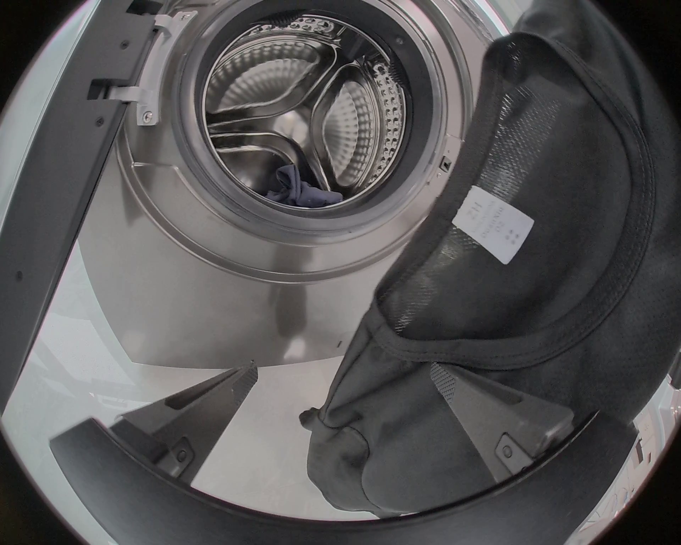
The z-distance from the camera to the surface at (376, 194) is 27.7 cm.
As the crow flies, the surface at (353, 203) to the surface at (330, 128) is 27.6 cm.
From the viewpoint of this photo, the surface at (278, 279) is 24.2 cm away.
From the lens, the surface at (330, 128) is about 39.1 cm away.
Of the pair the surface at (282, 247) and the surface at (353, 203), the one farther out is the surface at (353, 203).
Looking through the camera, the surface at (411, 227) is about 29.0 cm away.
